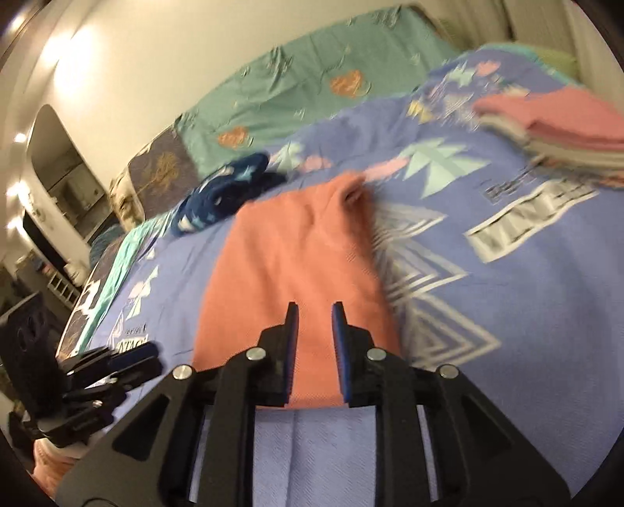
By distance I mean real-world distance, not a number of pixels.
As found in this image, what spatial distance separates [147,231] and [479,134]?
3.429ft

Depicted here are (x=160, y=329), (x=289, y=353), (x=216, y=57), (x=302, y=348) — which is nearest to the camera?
(x=289, y=353)

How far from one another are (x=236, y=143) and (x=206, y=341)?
104.2 centimetres

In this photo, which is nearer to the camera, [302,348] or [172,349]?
[302,348]

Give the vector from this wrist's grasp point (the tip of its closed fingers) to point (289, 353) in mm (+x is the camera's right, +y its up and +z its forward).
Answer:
(-10, -3, -45)

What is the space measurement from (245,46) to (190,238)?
3.573ft

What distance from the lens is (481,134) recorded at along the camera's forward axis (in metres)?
0.25

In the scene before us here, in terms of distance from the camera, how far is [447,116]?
449 mm

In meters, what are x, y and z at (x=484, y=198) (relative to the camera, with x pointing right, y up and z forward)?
(0.156, 0.044, 0.173)

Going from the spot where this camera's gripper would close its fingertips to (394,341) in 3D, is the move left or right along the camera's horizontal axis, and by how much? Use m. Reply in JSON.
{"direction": "right", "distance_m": 0.053}

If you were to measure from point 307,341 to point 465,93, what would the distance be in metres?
0.65

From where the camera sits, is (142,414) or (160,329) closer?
(142,414)

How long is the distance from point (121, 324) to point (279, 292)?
46.7cm

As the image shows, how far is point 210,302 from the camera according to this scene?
0.790 ft

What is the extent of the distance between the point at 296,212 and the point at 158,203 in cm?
131.6

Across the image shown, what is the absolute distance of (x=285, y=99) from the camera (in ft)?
3.04

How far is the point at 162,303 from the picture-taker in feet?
1.14

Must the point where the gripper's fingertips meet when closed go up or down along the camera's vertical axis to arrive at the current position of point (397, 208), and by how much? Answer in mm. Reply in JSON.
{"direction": "up", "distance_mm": 76}

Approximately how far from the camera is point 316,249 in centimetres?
23.3

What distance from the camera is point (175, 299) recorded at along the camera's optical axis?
0.33m

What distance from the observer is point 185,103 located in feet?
3.42

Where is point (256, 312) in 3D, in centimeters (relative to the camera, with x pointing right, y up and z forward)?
(-5.2, -6.0, 21.0)

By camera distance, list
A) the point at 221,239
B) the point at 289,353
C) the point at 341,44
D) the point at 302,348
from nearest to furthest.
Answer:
the point at 289,353 < the point at 302,348 < the point at 221,239 < the point at 341,44

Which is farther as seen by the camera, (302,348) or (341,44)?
(341,44)

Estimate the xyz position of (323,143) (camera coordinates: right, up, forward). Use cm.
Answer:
(3.1, 28.7, 61.9)

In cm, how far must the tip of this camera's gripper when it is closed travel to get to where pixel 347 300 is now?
5.0

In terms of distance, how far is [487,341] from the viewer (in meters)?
0.12
